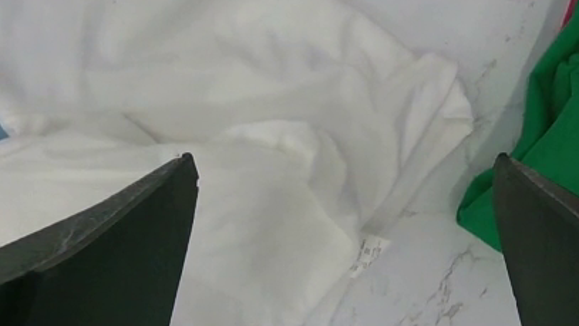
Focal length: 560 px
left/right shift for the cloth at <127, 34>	Left: 4 in.
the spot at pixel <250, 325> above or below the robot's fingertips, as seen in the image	Below.
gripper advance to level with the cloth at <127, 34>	5 in.
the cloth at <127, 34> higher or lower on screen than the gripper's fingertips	Higher.
